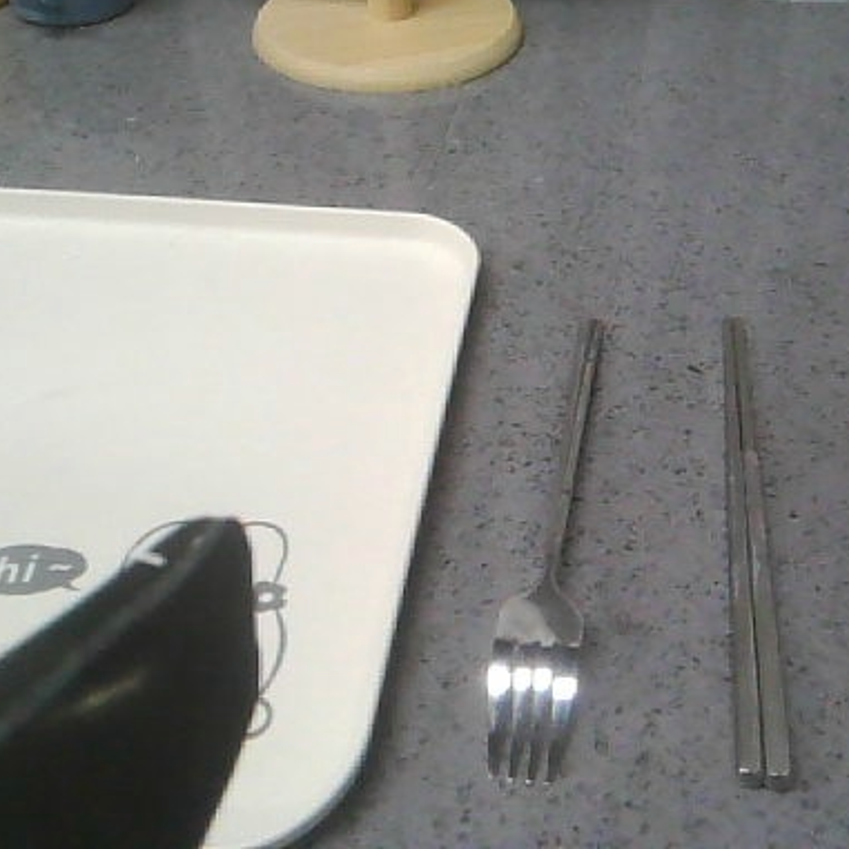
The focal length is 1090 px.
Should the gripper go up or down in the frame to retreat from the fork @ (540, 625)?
Up.
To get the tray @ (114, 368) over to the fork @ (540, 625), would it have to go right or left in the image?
Right.
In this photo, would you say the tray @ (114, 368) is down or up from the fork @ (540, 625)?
Up.
